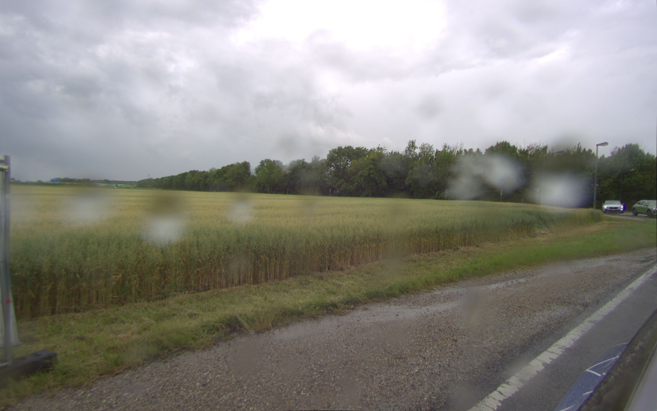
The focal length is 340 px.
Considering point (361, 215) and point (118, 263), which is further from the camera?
point (361, 215)

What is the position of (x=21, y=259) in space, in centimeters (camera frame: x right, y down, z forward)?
(-425, 79, 476)

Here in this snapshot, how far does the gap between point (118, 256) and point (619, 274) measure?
32.4 feet

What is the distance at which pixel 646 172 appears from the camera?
2080 inches

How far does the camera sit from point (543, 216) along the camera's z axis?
1959 cm

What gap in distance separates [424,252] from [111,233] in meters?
8.45

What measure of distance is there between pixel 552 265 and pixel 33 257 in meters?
10.3

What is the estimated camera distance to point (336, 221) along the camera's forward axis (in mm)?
9903

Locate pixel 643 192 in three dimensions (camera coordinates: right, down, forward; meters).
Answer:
(50.07, -1.40, 53.25)

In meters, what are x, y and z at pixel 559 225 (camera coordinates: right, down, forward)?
(13.12, 1.27, 18.90)

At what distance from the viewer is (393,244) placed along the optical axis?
32.8 ft

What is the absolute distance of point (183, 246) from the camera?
6.25 m

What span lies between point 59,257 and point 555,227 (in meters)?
21.3

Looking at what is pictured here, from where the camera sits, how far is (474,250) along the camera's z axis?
11039 mm

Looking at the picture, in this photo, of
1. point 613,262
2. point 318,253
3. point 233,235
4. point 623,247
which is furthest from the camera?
point 623,247

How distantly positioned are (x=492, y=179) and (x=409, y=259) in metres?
61.4

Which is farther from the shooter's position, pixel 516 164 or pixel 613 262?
pixel 516 164

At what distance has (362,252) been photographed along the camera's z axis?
9096 mm

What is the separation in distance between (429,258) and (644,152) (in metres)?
67.3

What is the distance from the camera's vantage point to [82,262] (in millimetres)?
5094

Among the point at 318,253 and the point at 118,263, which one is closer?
the point at 118,263

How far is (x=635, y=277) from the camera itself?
678 cm

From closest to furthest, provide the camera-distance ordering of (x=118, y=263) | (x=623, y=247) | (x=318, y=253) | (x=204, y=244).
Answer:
(x=118, y=263) → (x=204, y=244) → (x=318, y=253) → (x=623, y=247)
